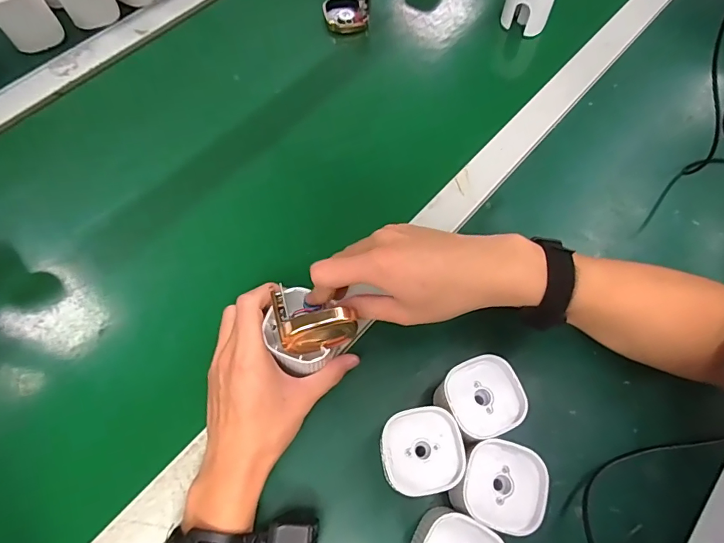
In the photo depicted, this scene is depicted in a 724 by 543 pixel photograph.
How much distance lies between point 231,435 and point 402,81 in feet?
1.466

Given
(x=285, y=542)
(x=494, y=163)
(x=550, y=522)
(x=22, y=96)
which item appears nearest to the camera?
(x=285, y=542)

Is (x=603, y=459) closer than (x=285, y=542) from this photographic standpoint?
No

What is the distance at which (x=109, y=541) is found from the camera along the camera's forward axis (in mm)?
349

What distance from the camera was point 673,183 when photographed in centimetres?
46.1

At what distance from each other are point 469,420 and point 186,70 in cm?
49.5

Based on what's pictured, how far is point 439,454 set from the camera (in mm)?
314

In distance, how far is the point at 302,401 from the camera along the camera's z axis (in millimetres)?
343

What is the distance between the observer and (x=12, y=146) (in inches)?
19.65

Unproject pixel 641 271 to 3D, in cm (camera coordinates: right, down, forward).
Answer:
(21.2, 0.0, 33.0)

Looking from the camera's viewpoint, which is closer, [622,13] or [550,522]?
[550,522]

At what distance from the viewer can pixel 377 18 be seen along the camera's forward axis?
0.600m

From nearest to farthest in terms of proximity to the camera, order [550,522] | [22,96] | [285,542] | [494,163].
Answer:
[285,542] → [550,522] → [494,163] → [22,96]

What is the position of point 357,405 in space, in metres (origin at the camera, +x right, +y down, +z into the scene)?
(-0.003, 0.113, 0.384)

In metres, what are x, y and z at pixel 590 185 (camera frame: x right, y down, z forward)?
(0.252, -0.094, 0.481)

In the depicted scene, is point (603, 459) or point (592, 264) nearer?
point (592, 264)

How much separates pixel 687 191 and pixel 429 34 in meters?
0.361

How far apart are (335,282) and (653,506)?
306mm

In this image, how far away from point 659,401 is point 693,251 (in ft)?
0.544

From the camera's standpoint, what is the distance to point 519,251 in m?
0.312

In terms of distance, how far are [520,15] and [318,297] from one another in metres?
0.488

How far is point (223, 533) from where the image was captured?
0.303 m

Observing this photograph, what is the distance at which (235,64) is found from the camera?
55.3cm
